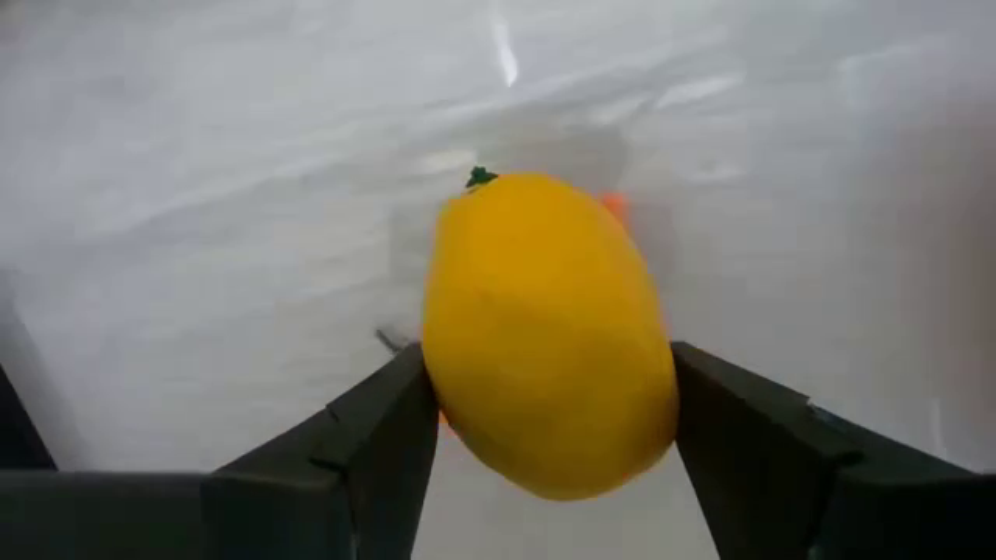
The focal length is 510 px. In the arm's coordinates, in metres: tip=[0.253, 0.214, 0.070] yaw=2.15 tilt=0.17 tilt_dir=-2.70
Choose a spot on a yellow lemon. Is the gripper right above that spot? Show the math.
Yellow lemon: pixel (543, 336)
Going straight down, the gripper lands at: (548, 373)
Error right in the picture ≈ -0.003 m
Error up in the picture ≈ 0.017 m
Picture right, in the arm's axes = (cos(yaw), sin(yaw)) = (cos(2.15), sin(2.15)) = (-0.547, 0.837)
Picture up, in the arm's axes = (-sin(yaw), cos(yaw)) = (-0.837, -0.547)
Move = error right × picture right + error up × picture up = -0.003 × (-0.547, 0.837) + 0.017 × (-0.837, -0.547) = (-0.013, -0.012) m
Target = tip + move = (0.253, 0.214) + (-0.013, -0.012) = (0.240, 0.202) m
Distance to move = √((-0.013)² + (-0.012)²) = 0.018 m
Lined up (within 0.02 m)? 0.018 < 0.02, so yes
